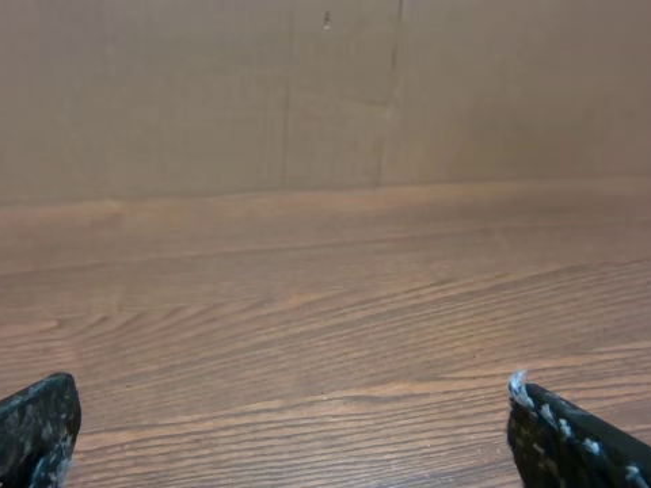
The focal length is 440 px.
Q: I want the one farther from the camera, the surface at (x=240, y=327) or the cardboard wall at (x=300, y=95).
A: the cardboard wall at (x=300, y=95)
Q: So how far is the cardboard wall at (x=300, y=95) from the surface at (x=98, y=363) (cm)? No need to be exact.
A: 42 centimeters
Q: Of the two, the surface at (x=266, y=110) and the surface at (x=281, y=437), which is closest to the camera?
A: the surface at (x=281, y=437)
